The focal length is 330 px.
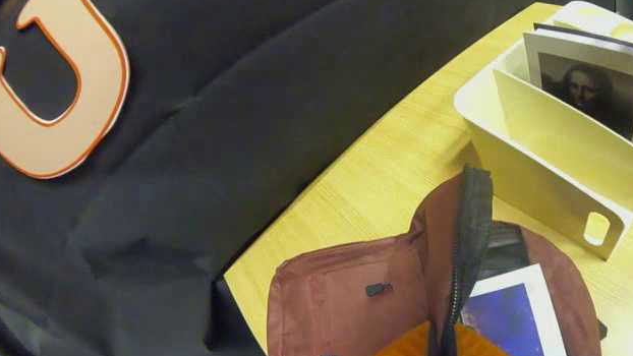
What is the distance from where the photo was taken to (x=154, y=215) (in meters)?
0.470

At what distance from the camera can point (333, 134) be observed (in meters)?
0.625

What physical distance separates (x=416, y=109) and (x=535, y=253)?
46.2 centimetres

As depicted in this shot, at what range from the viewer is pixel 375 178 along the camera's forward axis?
60.2cm

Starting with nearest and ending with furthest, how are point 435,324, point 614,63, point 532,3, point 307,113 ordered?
1. point 435,324
2. point 614,63
3. point 307,113
4. point 532,3

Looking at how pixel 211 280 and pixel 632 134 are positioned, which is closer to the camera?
pixel 632 134

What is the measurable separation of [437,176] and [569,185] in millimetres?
291

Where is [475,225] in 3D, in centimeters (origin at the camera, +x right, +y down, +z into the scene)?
(7.7, 2.6, 14.3)

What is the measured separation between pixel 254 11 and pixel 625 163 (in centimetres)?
49.2

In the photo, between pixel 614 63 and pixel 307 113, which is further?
pixel 307 113

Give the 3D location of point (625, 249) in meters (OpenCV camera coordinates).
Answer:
(0.376, 0.102, 0.259)

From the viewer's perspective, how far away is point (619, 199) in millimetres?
286

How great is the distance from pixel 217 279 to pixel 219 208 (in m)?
0.239

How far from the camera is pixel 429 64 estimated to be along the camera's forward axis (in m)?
0.653

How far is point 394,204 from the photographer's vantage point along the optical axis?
0.547 meters

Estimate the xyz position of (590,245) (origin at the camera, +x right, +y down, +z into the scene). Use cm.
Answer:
(32.5, 9.4, 28.2)

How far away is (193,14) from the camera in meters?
0.323

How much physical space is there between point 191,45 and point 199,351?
540 mm

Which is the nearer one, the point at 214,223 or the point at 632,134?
the point at 632,134

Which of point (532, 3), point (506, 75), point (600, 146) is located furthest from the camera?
point (532, 3)

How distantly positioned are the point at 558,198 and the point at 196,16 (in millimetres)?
482

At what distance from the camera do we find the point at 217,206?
55.2 centimetres

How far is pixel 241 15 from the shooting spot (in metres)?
0.360
